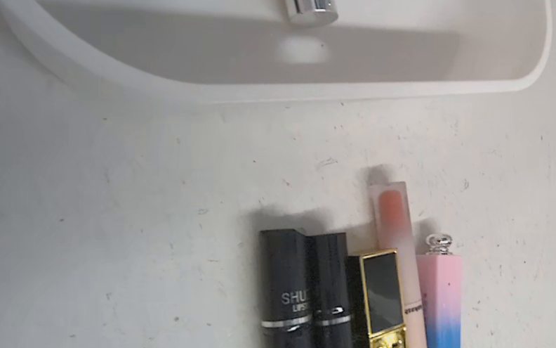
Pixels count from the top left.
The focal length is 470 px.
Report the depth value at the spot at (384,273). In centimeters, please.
Approximately 24 cm.
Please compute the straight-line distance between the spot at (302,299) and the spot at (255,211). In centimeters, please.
Approximately 5 cm.
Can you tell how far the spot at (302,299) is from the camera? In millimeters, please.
Approximately 221 mm.
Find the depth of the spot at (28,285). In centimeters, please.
Approximately 21 cm.
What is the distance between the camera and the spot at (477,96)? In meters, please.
Approximately 0.31 m.
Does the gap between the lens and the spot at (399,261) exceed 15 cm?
Yes.
